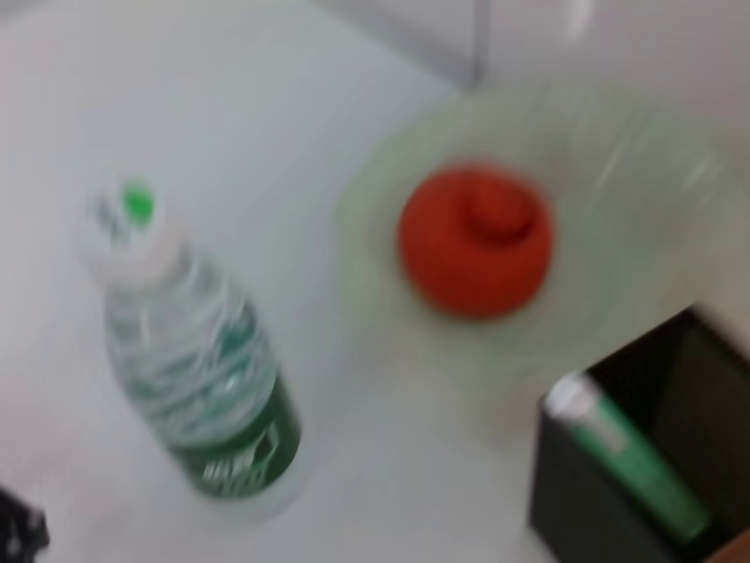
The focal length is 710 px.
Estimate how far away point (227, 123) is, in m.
0.532
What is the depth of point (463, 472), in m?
0.345
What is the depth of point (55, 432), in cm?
38.8
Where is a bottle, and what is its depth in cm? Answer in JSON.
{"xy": [193, 360], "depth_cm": 25.3}
